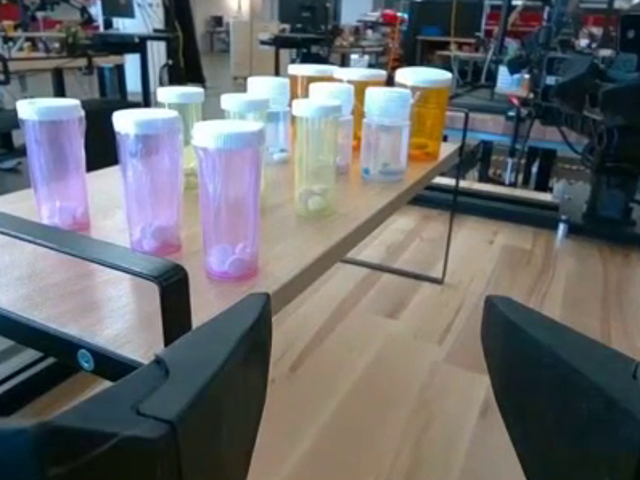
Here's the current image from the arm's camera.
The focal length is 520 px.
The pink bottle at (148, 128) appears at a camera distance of 0.211 meters.
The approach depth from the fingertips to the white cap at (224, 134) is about 0.098 meters.
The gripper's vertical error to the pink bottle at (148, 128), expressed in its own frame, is 0.022 meters up.
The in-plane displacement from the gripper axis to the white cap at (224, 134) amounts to 0.054 meters left and 0.022 meters up.
